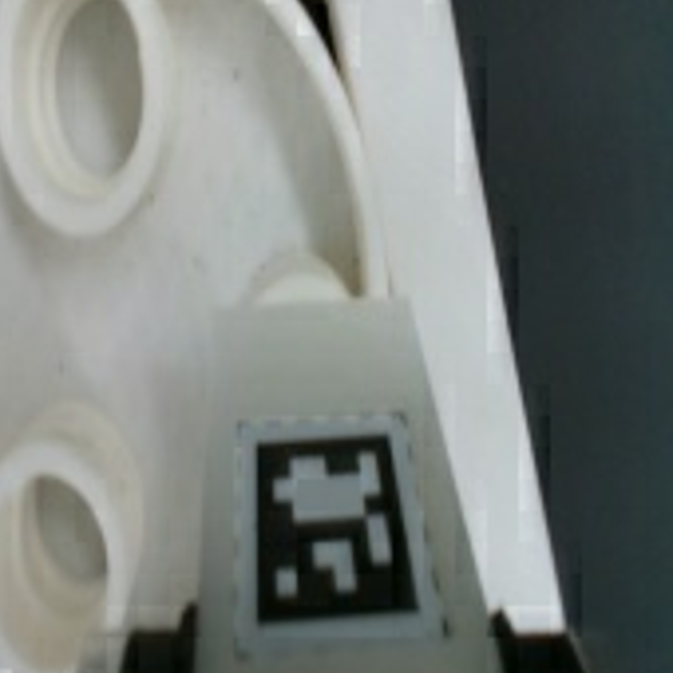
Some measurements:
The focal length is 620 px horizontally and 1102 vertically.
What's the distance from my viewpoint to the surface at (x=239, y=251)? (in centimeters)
Around 14.6 centimeters.

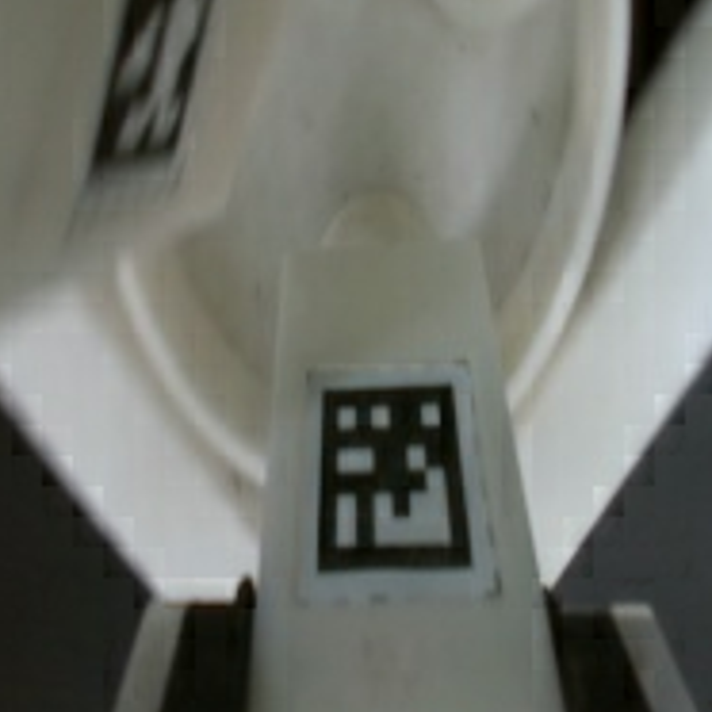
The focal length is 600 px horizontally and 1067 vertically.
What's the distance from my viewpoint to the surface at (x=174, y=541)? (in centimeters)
Around 13.5 centimeters.

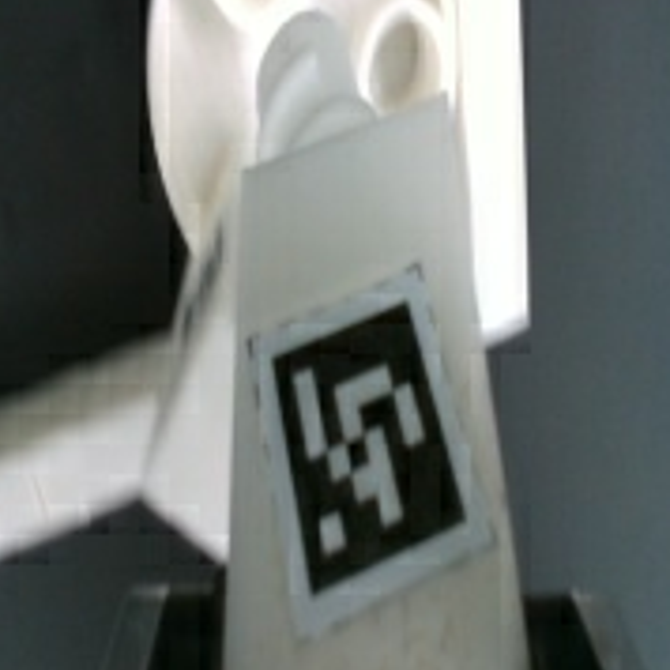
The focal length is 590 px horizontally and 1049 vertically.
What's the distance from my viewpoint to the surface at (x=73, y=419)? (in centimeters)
Around 22.4 centimeters.

